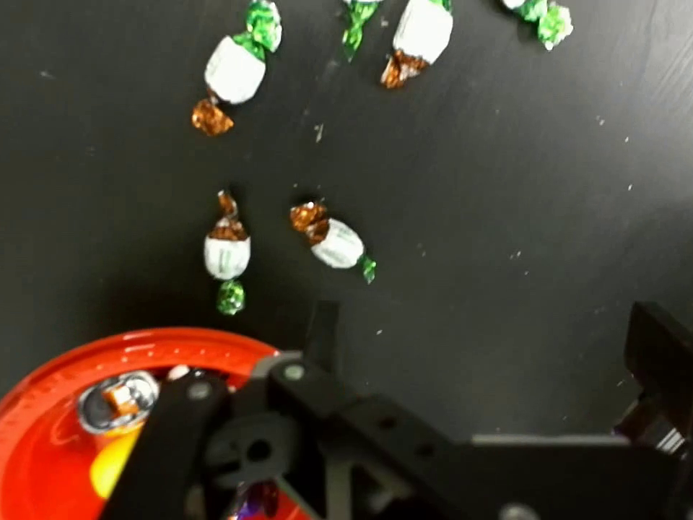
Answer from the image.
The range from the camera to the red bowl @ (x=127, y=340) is 23.6 cm.
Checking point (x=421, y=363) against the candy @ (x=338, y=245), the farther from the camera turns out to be point (x=421, y=363).
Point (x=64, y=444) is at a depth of 28.1 cm.
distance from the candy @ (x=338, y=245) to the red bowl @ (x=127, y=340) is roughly 10.3 cm
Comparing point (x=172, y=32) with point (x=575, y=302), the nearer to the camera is point (x=172, y=32).
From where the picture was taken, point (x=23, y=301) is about 28.3 cm away.
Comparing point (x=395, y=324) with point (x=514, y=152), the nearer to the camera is point (x=514, y=152).
